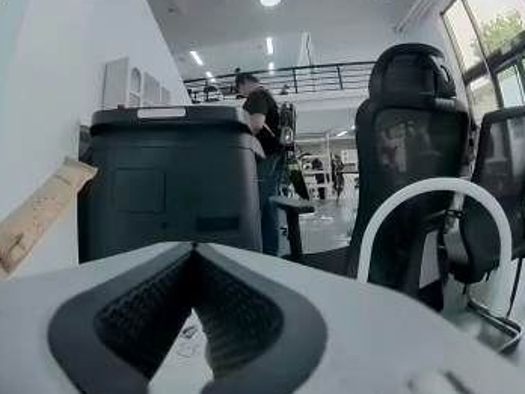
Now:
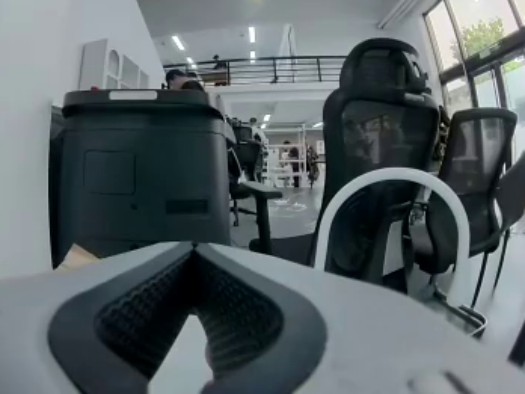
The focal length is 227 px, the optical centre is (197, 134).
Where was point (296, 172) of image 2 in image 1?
[321, 184]
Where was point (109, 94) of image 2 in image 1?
[137, 112]
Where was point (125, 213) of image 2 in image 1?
[155, 231]
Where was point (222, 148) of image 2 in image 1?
[251, 163]
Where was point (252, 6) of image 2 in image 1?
[269, 18]
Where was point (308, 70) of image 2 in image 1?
[328, 78]
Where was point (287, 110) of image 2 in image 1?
[309, 121]
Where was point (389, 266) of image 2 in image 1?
[426, 278]
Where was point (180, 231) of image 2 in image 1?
hidden
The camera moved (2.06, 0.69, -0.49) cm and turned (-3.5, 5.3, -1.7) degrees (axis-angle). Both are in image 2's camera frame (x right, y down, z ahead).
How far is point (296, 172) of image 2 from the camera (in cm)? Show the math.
In image 1: (321, 184)
Lens distortion: too large to triangulate
Depth by eye ~ 530.9 cm
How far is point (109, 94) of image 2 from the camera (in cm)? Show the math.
In image 1: (137, 112)
Lens distortion: small
With the camera's turn undone = (137, 112) rotated by (3.5, -5.3, 1.7) degrees = (114, 95)
Disparity in x = 114 - 109 = 5 px, too small to triangulate
Depth by eye ~ 57.2 cm
